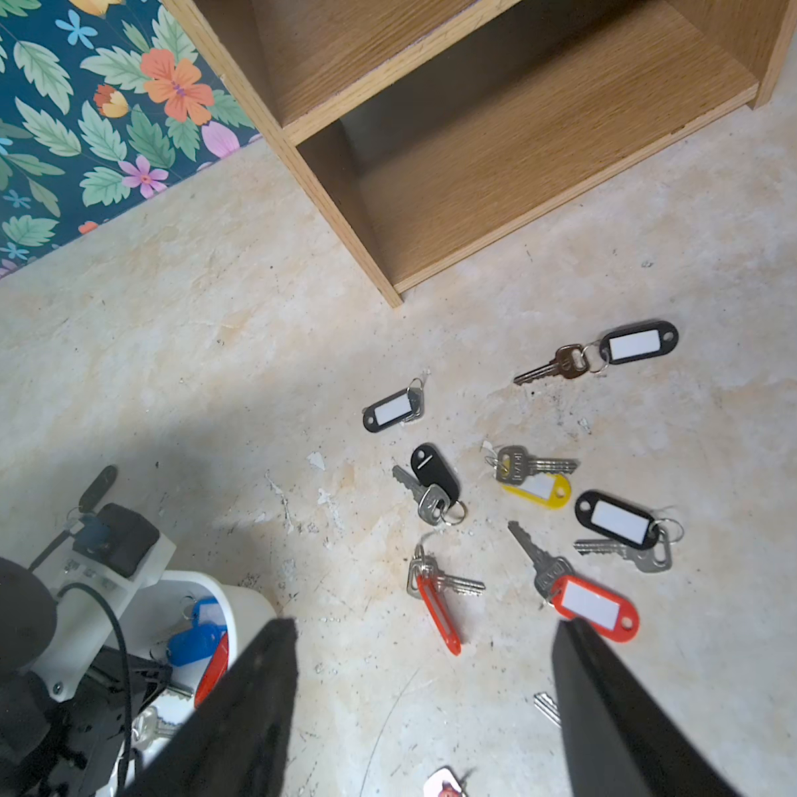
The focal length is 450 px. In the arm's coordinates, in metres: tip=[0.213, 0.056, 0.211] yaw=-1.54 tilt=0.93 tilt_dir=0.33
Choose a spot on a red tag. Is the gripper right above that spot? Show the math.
Red tag: pixel (580, 599)
Spot straight below the gripper: (539, 615)
Gap right in the picture ≈ 0.024 m
Gap up in the picture ≈ 0.008 m
Picture right, in the arm's axes = (cos(yaw), sin(yaw)) = (cos(-1.54), sin(-1.54)) = (0.031, -1.000)
Picture up, in the arm's axes = (-sin(yaw), cos(yaw)) = (1.000, 0.031)
Move = gap right × picture right + gap up × picture up = 0.024 × (0.031, -1.000) + 0.008 × (1.000, 0.031) = (0.009, -0.024) m
New position = tip + move = (0.213, 0.056) + (0.009, -0.024) = (0.222, 0.032) m
Length of the move = √(0.009² + (-0.024)²) = 0.026 m
Lined up (within 0.02 m)? 0.026 ≥ 0.02, so no
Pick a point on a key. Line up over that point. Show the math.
Key: pixel (571, 363)
Spot straight below the gripper: (539, 615)
Gap right in the picture ≈ 0.038 m
Gap up in the picture ≈ 0.151 m
Picture right, in the arm's axes = (cos(yaw), sin(yaw)) = (cos(-1.54), sin(-1.54)) = (0.031, -1.000)
Picture up, in the arm's axes = (-sin(yaw), cos(yaw)) = (1.000, 0.031)
Move = gap right × picture right + gap up × picture up = 0.038 × (0.031, -1.000) + 0.151 × (1.000, 0.031) = (0.152, -0.033) m
New position = tip + move = (0.213, 0.056) + (0.152, -0.033) = (0.365, 0.023) m
Length of the move = √(0.152² + (-0.033)²) = 0.156 m
Lined up already (within 0.02 m)? 0.156 ≥ 0.02, so no
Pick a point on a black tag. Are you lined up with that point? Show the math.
Black tag: pixel (429, 466)
Spot straight below the gripper: (539, 615)
Gap right in the picture ≈ -0.068 m
Gap up in the picture ≈ 0.091 m
Picture right, in the arm's axes = (cos(yaw), sin(yaw)) = (cos(-1.54), sin(-1.54)) = (0.031, -1.000)
Picture up, in the arm's axes = (-sin(yaw), cos(yaw)) = (1.000, 0.031)
Move = gap right × picture right + gap up × picture up = -0.068 × (0.031, -1.000) + 0.091 × (1.000, 0.031) = (0.089, 0.071) m
New position = tip + move = (0.213, 0.056) + (0.089, 0.071) = (0.302, 0.127) m
Length of the move = √(0.089² + 0.071²) = 0.114 m
Lined up (within 0.02 m)? 0.114 ≥ 0.02, so no
